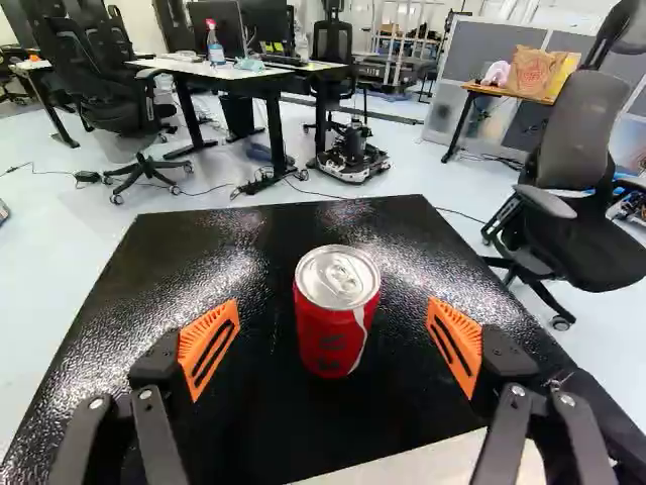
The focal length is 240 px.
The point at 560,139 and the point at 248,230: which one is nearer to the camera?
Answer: The point at 248,230 is nearer the lens.
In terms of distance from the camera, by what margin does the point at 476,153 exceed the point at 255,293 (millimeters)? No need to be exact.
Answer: The gap is 2693mm.
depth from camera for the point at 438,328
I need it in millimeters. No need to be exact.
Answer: 164mm, roughly.
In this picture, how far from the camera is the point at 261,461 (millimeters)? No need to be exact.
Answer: 161mm, roughly.
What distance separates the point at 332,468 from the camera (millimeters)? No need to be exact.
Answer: I'd say 160mm.
